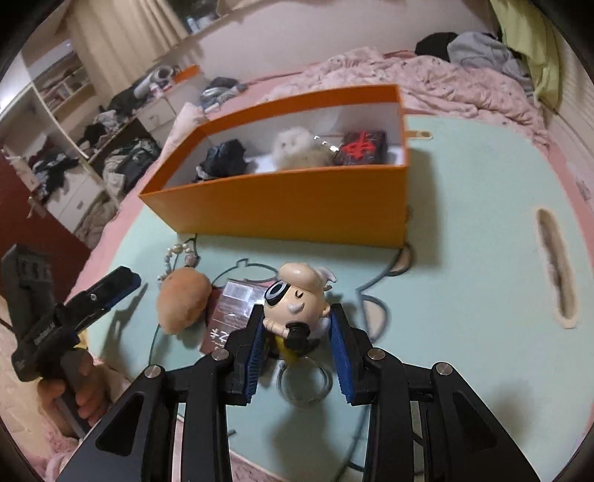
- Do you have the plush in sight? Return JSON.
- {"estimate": true}
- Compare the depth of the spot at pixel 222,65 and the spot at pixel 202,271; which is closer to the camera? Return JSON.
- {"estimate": "spot at pixel 202,271"}
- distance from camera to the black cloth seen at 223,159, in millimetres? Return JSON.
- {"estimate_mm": 218}
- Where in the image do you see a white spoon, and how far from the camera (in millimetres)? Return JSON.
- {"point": null, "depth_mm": null}
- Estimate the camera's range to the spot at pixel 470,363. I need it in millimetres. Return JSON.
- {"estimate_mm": 88}
